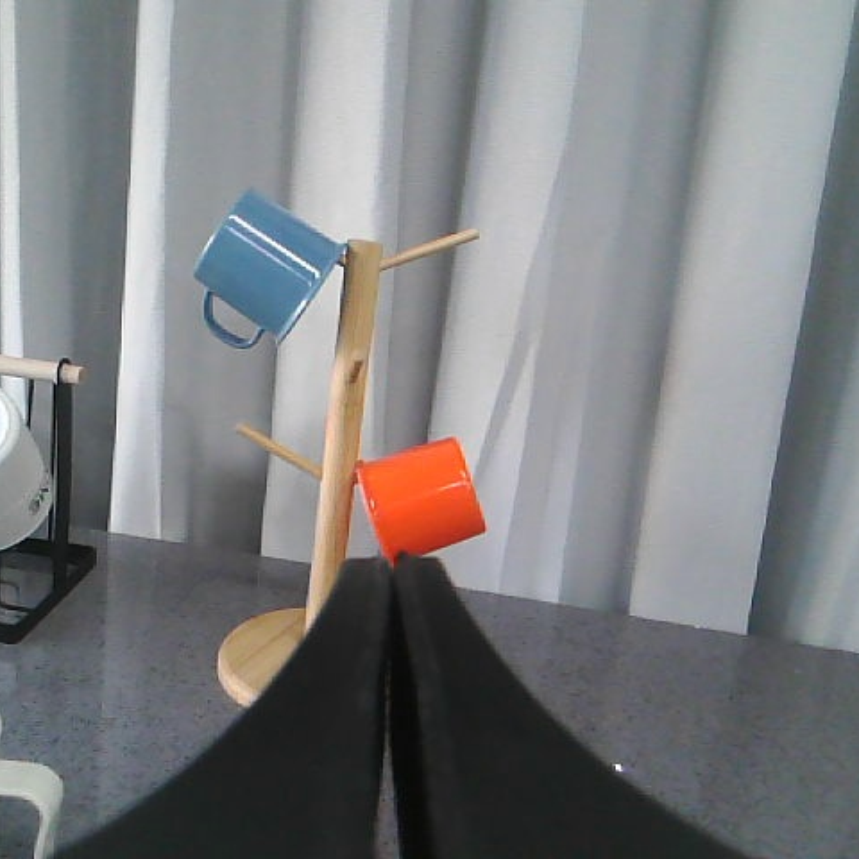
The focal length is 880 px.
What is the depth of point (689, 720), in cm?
59.0
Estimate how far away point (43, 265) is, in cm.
73.3
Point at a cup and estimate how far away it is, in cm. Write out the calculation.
Location: (263, 260)
Edge pixels: (210, 241), (305, 308)
Size in the image = sqrt((305 - 210)^2 + (308 - 241)^2) = 116 px
Real size: about 6.6 cm
Depth = focal length * real size / size in the image = 880 * 6.6 / 116 = 50.1 cm
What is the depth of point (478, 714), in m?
0.076
